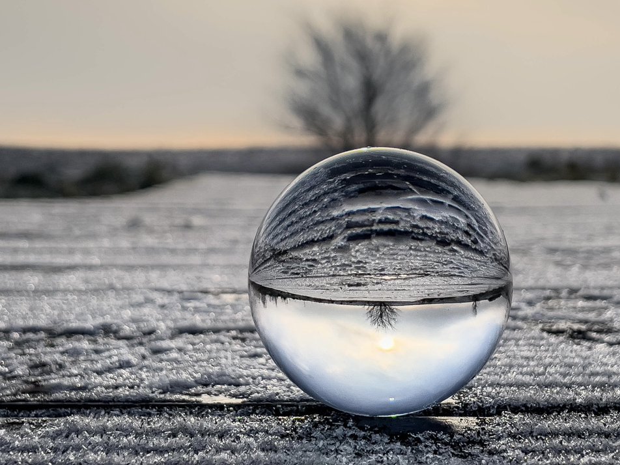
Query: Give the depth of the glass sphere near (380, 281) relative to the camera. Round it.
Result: 11 in.
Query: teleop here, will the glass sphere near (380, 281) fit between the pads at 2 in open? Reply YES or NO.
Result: NO.
